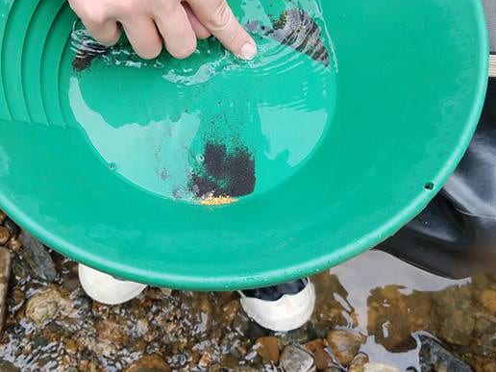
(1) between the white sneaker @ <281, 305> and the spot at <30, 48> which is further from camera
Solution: white sneaker @ <281, 305>
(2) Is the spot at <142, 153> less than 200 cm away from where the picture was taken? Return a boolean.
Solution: True
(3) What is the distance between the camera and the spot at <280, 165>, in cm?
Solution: 77.7
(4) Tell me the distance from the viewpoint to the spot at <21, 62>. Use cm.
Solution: 76.4
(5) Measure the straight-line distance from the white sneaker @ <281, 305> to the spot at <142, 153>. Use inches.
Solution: 11.1
